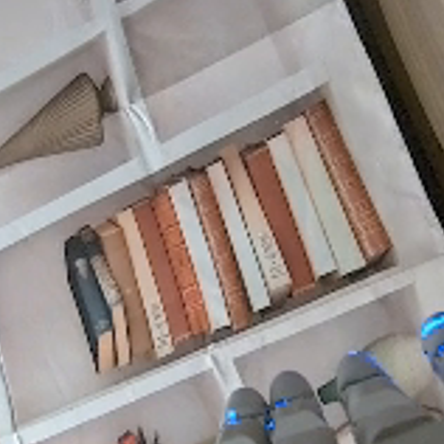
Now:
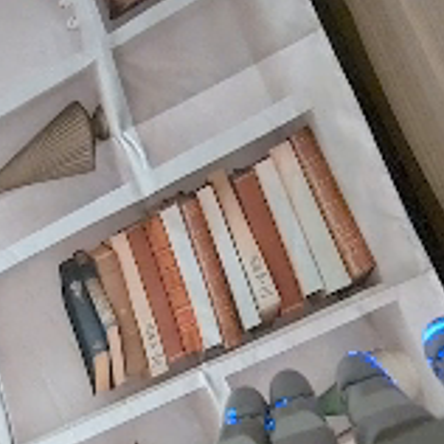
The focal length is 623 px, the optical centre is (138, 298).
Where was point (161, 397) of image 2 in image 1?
[166, 379]
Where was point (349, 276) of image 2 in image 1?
[364, 258]
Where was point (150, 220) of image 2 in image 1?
[157, 197]
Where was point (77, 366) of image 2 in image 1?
[80, 345]
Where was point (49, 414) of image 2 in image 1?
[51, 393]
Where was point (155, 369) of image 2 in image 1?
[161, 350]
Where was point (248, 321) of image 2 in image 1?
[258, 302]
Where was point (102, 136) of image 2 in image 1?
[110, 109]
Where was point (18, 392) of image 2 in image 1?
[20, 369]
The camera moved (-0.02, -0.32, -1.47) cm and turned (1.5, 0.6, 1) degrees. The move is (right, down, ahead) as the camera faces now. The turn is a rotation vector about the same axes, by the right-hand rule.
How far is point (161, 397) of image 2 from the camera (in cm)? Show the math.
Same point in image 1: (166, 379)
Lens distortion: small, but non-square pixels can throw off triangulation
Estimated depth ≈ 52.4 cm
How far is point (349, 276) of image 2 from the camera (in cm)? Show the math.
Same point in image 1: (364, 258)
Lens distortion: small
With the camera's turn undone = (364, 258) rotated by (-1.5, -0.6, -1) degrees = (356, 271)
Disparity in x = 356 − 349 = 7 px, too small to triangulate
Estimated depth ≈ 48.7 cm
